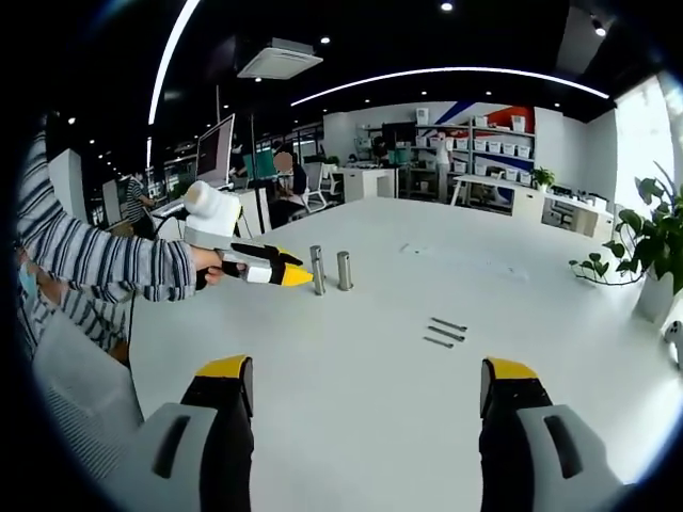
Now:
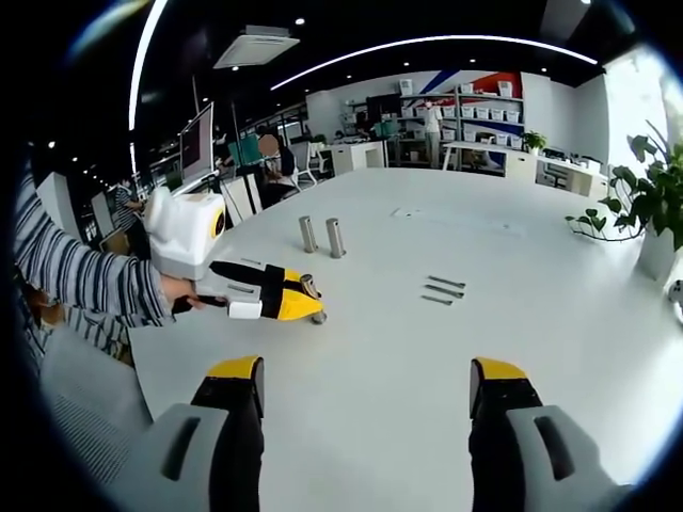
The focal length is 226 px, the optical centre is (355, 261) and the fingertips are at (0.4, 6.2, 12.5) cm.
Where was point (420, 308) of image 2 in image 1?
[422, 349]
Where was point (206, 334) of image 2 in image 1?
[201, 334]
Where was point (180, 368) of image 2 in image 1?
[173, 371]
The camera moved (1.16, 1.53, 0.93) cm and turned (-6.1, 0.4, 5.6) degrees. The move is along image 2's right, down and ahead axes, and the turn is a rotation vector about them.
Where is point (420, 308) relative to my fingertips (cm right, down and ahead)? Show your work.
Match in image 1: (422, 349)
Lens distortion: small
Corrected for the turn = (422, 349) rotated by (6.1, -0.4, -5.6) degrees = (425, 316)
Parallax in y = 316 - 308 = 8 px, too small to triangulate
Estimated depth ~ 25.4 cm
Right of the camera ~ 7.6 cm
Down from the camera ~ 5.5 cm
Offset = (right, down, depth) - fingertips = (7.6, 5.5, 25.4) - (0.4, 6.2, 12.5) = (7.2, -0.7, 12.9) cm
Between the fingers? no
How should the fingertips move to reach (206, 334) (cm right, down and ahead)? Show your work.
Match in image 1: (201, 334)
Lens distortion: too large to triangulate
Estimated depth ~ 24.8 cm
Right of the camera ~ -20.4 cm
Down from the camera ~ 10.0 cm
Offset = (right, down, depth) - fingertips = (-20.4, 10.0, 24.8) - (0.4, 6.2, 12.5) = (-20.8, 3.8, 12.3) cm
Between the fingers? no
